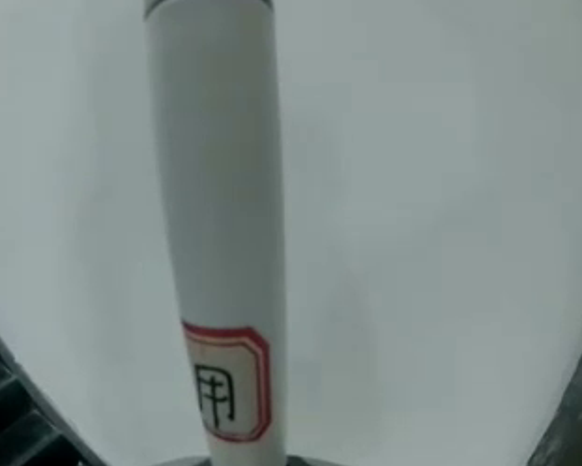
shallower of point x=51, y=115 and point x=53, y=276 ... Point x=51, y=115.
estimated 3D distance, point x=390, y=193 to point x=53, y=276 ... 548 millimeters.
greater camera distance (point x=43, y=218, point x=476, y=197) ... Point x=43, y=218.
spatial distance point x=476, y=197 to point x=489, y=410 ... 191 millimeters.
point x=51, y=115 ↔ point x=470, y=450 distance ... 675 millimeters.
